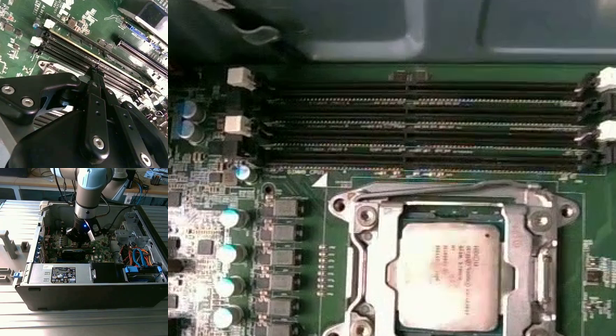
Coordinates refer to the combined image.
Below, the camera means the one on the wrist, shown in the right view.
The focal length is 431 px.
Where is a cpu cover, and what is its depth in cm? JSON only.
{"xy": [541, 273], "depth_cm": 16.7}
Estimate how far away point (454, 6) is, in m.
0.15
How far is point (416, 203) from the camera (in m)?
0.17
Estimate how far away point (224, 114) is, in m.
0.19
